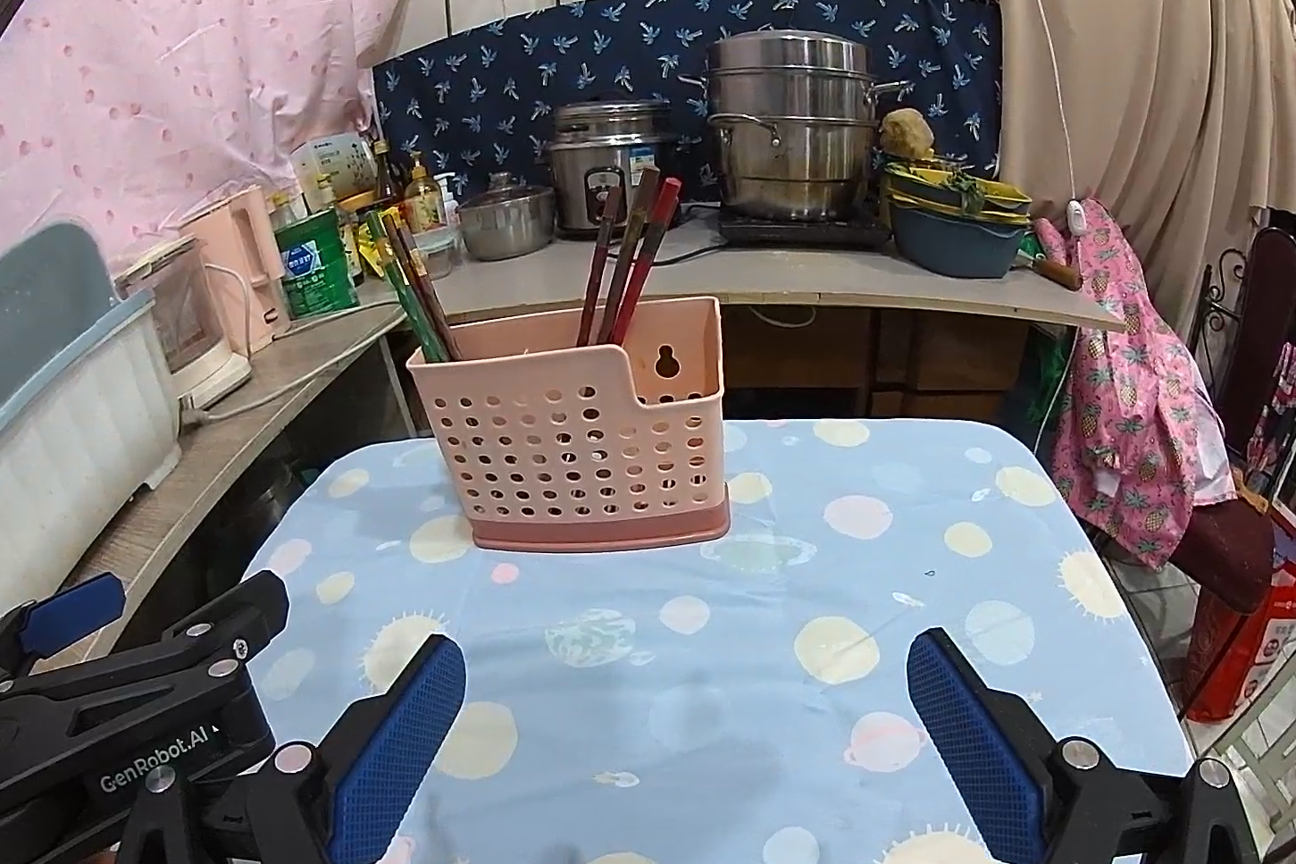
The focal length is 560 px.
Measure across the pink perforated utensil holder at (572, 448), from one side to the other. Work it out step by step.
Physical span ≈ 16.0 cm
Opposite edges: (560, 311), (582, 551)
Span in the image = √((582 - 560)² + (551 - 311)²) = 241 px
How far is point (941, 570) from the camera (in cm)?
32.7
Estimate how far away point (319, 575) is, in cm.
35.8
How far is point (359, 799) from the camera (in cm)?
6.3
